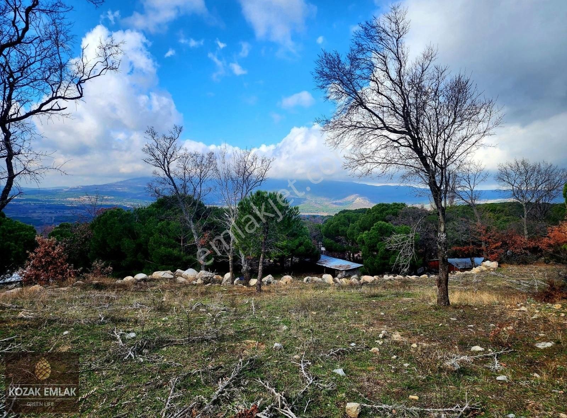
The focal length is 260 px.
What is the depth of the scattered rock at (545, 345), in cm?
405.1
